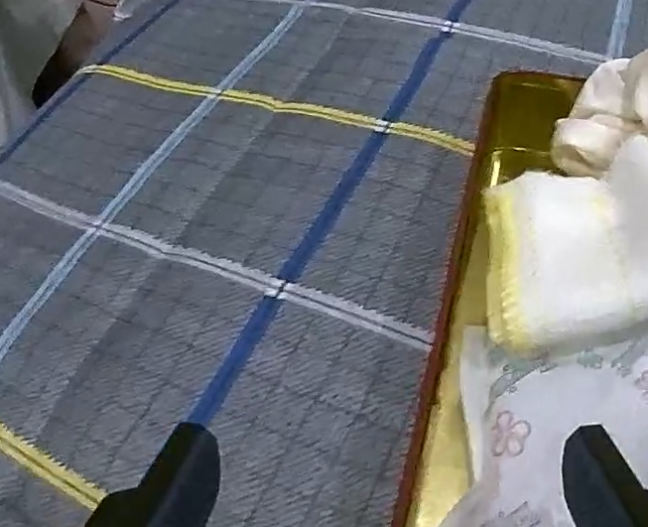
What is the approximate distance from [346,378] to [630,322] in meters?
0.10

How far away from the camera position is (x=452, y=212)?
0.27 meters

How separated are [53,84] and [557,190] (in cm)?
84.9

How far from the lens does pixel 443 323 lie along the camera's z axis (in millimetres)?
182

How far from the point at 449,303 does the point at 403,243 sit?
76mm

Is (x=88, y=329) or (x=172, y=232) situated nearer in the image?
(x=88, y=329)

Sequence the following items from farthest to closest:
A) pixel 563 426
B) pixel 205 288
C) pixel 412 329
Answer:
pixel 205 288 > pixel 412 329 > pixel 563 426

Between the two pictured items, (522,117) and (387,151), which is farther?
(387,151)

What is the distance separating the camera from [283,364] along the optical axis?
22.9 centimetres

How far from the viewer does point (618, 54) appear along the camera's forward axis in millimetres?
331

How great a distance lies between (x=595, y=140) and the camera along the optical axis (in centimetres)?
21.5

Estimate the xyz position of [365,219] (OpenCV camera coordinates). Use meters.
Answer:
(0.018, -0.019, 0.270)

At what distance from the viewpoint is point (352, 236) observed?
265mm

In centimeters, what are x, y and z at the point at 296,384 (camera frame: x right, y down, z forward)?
(-1.1, 4.5, 22.3)

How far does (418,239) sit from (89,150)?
19.5 cm

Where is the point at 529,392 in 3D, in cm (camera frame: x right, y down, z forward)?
(6.2, 3.9, 17.4)

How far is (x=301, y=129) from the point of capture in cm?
31.5

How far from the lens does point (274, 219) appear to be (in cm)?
27.7

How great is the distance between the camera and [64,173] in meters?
0.32

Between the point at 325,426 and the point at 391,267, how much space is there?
0.244ft

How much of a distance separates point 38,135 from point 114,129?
5.5 centimetres

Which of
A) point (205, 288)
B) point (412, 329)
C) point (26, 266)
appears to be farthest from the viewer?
point (26, 266)

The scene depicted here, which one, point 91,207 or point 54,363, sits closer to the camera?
point 54,363
